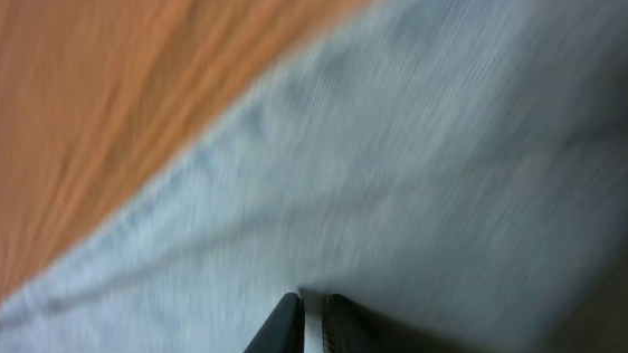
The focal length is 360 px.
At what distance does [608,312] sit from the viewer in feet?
0.20

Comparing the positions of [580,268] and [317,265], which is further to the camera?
[317,265]

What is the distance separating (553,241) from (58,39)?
20.5 cm

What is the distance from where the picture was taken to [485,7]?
6.3 cm

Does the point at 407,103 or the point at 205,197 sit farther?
the point at 205,197

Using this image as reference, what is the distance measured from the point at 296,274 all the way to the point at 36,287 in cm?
25.2

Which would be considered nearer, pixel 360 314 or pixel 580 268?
pixel 580 268

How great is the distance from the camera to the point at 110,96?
14.8 cm

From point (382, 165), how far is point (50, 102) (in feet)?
0.61

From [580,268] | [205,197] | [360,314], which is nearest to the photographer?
[580,268]

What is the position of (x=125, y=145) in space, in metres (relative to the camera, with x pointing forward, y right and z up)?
(0.148, -0.077, 0.013)

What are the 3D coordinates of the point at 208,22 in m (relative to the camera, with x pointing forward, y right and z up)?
(0.107, -0.031, 0.045)

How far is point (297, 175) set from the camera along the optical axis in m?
0.09

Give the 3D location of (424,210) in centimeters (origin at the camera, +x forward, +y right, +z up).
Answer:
(7.6, 2.3, -0.7)

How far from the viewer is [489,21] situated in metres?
0.06

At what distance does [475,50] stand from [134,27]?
0.388 feet

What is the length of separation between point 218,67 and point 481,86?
74 mm

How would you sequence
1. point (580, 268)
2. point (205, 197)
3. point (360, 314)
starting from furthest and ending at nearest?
point (205, 197) → point (360, 314) → point (580, 268)

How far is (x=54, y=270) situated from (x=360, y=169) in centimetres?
23.4

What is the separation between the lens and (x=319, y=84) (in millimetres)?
87

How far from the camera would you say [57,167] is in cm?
19.3

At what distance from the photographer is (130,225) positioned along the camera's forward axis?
0.16 m

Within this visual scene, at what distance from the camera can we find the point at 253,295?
113 millimetres
